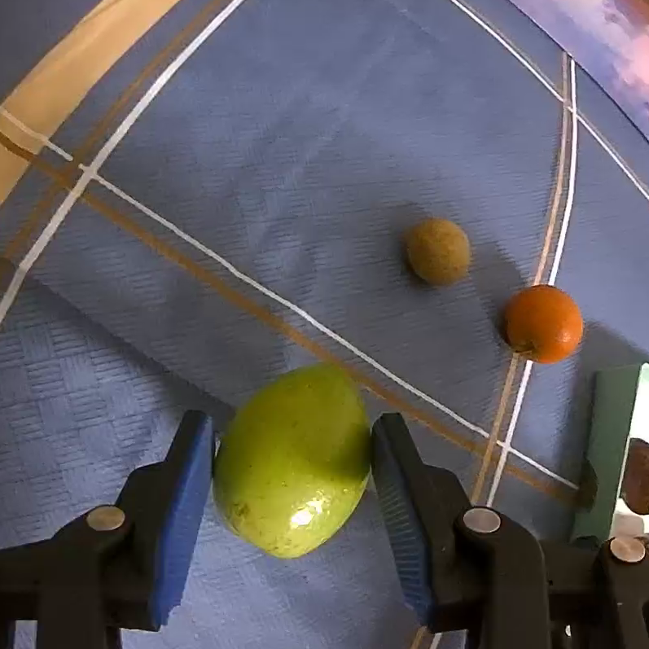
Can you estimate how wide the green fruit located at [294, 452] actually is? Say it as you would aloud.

four centimetres

